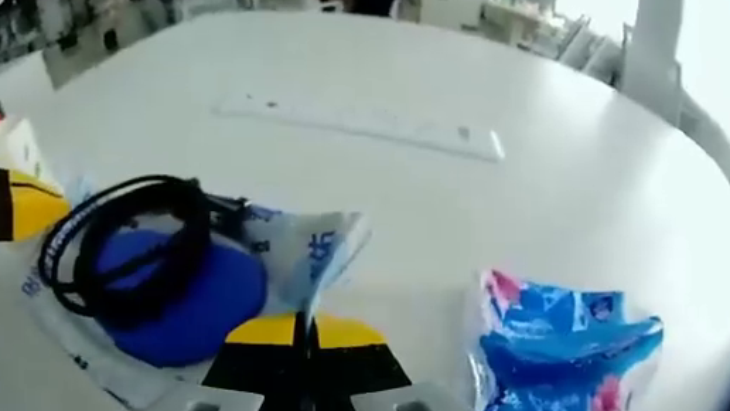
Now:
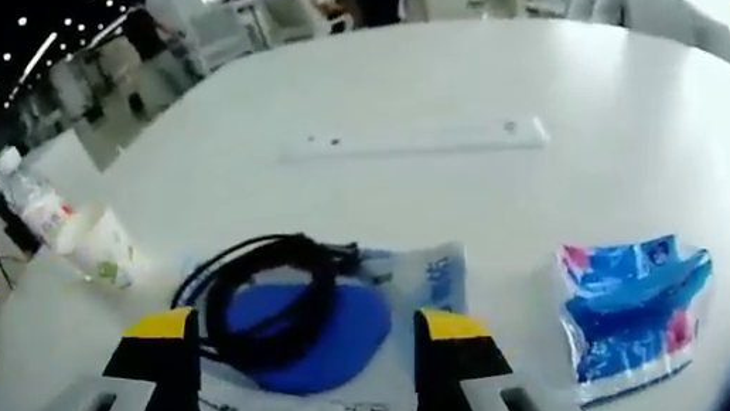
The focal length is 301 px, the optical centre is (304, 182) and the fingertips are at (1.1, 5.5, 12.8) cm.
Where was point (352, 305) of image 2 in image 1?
[224, 270]
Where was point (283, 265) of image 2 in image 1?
[167, 212]
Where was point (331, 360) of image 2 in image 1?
[185, 330]
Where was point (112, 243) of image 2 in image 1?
[21, 156]
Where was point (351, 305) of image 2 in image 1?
[223, 270]
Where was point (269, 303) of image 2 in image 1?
[130, 250]
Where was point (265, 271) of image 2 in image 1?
[149, 216]
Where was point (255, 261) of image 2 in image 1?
[140, 203]
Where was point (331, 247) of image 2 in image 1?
[215, 199]
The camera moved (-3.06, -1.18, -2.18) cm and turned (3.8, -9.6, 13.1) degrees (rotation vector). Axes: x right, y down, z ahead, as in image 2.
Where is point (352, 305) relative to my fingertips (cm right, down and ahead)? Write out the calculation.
Match in image 1: (224, 270)
Lens distortion: too large to triangulate
Depth by eye ≈ 16.5 cm
Right of the camera ≈ 2.8 cm
Down from the camera ≈ 7.2 cm
From the fingertips = (right, down, depth) - fingertips = (2.8, 7.2, 16.5) - (1.1, 5.5, 12.8) = (1.7, 1.7, 3.7) cm
Between the fingers? no
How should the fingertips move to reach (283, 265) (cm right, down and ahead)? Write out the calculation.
Match in image 1: (167, 212)
Lens distortion: too large to triangulate
Depth by eye ≈ 20.8 cm
Right of the camera ≈ -1.5 cm
Down from the camera ≈ 5.9 cm
From the fingertips = (right, down, depth) - fingertips = (-1.5, 5.9, 20.8) - (1.1, 5.5, 12.8) = (-2.6, 0.4, 8.0) cm
Between the fingers? no
